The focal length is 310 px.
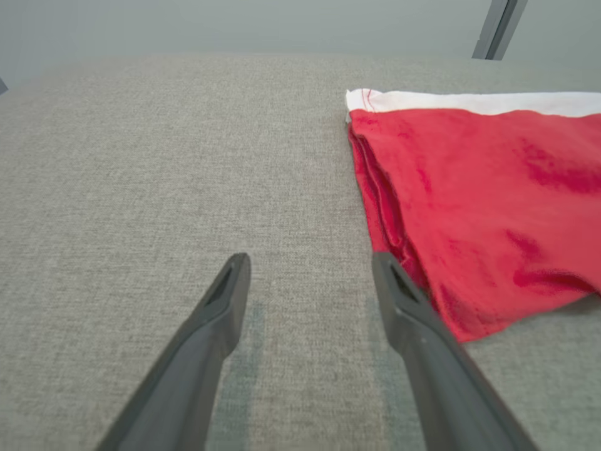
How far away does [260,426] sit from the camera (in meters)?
0.10

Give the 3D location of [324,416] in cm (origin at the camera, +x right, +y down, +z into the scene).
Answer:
(0.8, 6.4, 9.8)

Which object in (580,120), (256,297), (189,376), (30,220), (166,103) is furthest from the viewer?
(166,103)

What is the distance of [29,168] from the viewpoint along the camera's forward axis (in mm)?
192

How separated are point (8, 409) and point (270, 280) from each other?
0.10 metres

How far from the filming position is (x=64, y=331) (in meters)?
0.12

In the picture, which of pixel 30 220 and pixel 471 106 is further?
pixel 471 106

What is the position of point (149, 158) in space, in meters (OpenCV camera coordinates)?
(-0.090, -0.040, 0.190)

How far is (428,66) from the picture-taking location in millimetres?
283

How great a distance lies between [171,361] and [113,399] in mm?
64

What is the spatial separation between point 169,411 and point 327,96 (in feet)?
0.75

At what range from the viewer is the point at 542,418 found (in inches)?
3.69

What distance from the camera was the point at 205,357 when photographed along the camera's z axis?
0.07 m

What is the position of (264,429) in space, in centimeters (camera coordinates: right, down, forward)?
(-1.2, 6.7, 9.7)

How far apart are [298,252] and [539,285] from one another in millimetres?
100

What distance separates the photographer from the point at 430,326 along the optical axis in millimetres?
71

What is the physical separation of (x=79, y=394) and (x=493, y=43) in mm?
759

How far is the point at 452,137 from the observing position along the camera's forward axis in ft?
0.58

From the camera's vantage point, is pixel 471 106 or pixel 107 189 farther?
pixel 471 106

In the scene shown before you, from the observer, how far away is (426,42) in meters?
0.56

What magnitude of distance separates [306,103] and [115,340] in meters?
0.19

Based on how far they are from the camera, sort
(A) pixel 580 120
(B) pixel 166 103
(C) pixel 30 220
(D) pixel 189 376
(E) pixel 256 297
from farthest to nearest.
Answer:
1. (B) pixel 166 103
2. (A) pixel 580 120
3. (C) pixel 30 220
4. (E) pixel 256 297
5. (D) pixel 189 376

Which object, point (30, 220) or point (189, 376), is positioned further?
point (30, 220)
